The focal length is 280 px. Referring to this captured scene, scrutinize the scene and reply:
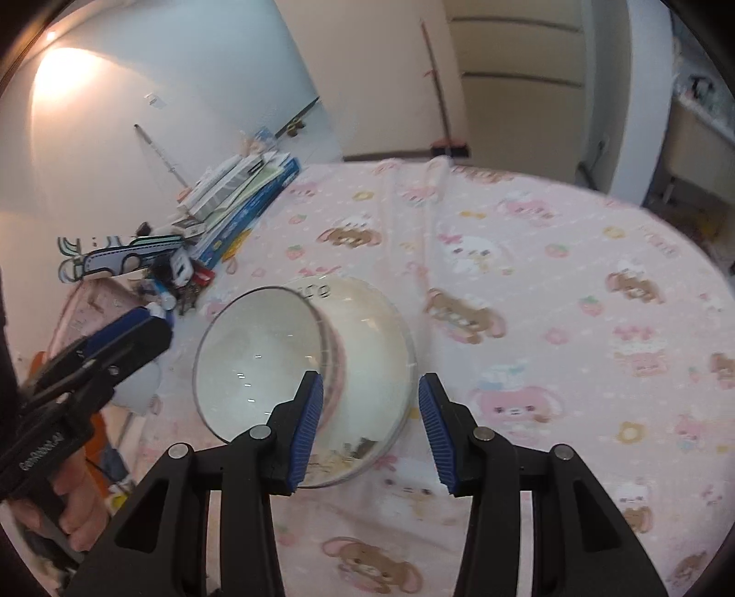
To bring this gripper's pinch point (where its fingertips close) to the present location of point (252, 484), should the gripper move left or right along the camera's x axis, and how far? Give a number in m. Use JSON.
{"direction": "left", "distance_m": 0.029}

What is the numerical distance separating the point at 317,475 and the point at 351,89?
1.836 meters

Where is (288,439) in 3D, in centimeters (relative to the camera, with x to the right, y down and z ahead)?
(-2.3, 3.9, 7.5)

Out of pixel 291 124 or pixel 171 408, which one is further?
pixel 291 124

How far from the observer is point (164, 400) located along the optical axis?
0.324m

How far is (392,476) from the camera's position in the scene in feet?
0.689

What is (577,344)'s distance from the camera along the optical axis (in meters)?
0.219

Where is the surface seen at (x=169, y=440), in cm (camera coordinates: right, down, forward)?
(-27.2, 18.5, 28.7)

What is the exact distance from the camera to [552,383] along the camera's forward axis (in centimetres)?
21.1

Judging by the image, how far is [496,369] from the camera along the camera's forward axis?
236mm

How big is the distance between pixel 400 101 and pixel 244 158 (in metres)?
1.269

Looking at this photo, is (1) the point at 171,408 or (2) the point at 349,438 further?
(1) the point at 171,408

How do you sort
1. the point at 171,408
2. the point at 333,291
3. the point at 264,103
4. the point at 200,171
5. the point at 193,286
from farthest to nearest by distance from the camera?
the point at 264,103
the point at 200,171
the point at 193,286
the point at 171,408
the point at 333,291

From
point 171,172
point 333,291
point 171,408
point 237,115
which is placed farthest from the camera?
point 237,115

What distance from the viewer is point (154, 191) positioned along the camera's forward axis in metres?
1.577

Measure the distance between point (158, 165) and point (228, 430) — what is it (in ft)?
7.755

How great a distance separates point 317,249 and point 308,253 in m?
0.015

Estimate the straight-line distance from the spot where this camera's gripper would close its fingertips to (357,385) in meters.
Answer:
0.132

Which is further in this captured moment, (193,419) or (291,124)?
(291,124)

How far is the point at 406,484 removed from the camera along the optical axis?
20.3cm

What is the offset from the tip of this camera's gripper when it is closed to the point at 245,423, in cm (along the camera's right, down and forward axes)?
(-8.5, 4.5, 4.2)

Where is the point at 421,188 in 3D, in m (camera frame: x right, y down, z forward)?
(0.083, -0.178, 0.394)

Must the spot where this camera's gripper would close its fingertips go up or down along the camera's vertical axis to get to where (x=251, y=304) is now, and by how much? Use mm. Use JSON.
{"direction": "up", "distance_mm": 39}

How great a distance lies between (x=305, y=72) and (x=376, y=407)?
4079mm

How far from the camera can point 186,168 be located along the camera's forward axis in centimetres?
180.0

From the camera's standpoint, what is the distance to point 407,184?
1.345 ft

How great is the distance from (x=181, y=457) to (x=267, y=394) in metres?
0.139
